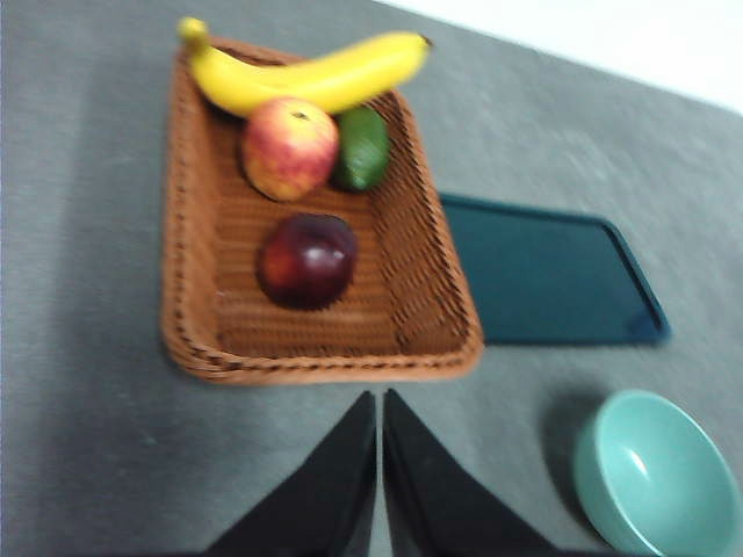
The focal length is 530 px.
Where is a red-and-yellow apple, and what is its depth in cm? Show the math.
Pixel: (290, 138)
Endpoints: (266, 194), (311, 103)
Apparent size = sqrt((311 - 266)^2 + (194 - 103)^2) = 102 px
True size: about 7.4 cm
Distance = focal length * true size / apparent size = 530 * 7.4 / 102 = 38.5 cm
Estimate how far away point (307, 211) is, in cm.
42.1
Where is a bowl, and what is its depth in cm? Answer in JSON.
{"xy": [656, 486], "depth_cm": 40.3}
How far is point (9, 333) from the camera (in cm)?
29.4
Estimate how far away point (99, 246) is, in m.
0.345
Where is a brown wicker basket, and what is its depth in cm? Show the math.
Pixel: (403, 324)
Endpoints: (165, 217), (444, 223)
Apparent size = sqrt((444 - 165)^2 + (223 - 217)^2) = 279 px
True size: about 19.4 cm
Distance = focal length * true size / apparent size = 530 * 19.4 / 279 = 36.9 cm
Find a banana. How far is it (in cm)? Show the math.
Pixel: (339, 80)
Endpoints: (189, 65), (407, 79)
Apparent size = sqrt((407 - 189)^2 + (79 - 65)^2) = 218 px
True size: about 17.1 cm
Distance = focal length * true size / apparent size = 530 * 17.1 / 218 = 41.6 cm
